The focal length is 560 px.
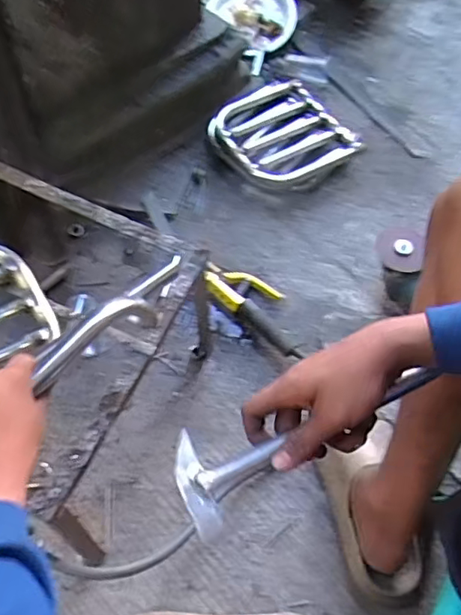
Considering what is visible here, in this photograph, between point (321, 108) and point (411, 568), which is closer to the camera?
point (411, 568)

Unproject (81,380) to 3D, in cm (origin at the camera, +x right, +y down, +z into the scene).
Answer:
(-24.9, 12.2, 93.2)

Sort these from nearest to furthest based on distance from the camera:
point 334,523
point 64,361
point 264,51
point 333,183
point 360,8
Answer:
point 64,361 < point 334,523 < point 333,183 < point 264,51 < point 360,8

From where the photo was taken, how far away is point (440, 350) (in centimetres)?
45.4

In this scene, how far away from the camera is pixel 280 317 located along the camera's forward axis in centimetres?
101.7

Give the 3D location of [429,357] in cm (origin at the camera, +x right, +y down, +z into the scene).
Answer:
(16.0, 4.0, 45.9)

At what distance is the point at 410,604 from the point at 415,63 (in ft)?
3.848

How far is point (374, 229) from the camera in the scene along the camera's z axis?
1117 millimetres

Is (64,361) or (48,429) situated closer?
(64,361)

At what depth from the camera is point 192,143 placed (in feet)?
3.828

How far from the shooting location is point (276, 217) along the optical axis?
44.46 inches

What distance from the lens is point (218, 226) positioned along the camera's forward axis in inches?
43.68

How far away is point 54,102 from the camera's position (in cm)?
96.2

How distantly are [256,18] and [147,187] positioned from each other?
1.908 ft

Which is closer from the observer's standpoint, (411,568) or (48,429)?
(411,568)

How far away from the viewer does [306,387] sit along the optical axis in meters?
0.475

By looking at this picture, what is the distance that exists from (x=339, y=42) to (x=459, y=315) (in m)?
1.137

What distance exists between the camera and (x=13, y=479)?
410 millimetres

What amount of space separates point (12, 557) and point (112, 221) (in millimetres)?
499

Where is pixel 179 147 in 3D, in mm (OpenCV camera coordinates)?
(-107, -335, 1160)

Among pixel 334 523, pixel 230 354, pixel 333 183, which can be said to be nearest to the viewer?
pixel 334 523

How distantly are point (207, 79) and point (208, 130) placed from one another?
0.334 ft

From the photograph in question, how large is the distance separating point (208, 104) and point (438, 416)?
80.0 cm
